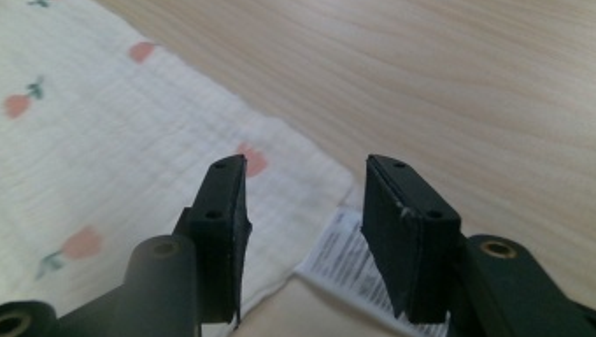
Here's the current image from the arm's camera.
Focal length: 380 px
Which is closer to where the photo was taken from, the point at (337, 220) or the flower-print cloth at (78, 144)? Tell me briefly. I'd say the point at (337, 220).
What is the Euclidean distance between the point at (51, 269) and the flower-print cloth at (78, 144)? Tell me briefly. Estimated: 6.2 cm.
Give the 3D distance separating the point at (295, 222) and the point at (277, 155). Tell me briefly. Around 3.3 cm, point to point.
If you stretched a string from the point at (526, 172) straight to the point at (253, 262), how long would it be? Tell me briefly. 11.6 cm
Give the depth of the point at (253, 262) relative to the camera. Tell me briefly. I'd estimate 14.6 cm.
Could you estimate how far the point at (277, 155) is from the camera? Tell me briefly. It's 17.0 cm away.
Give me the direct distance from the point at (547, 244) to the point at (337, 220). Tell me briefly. It's about 7.6 cm.
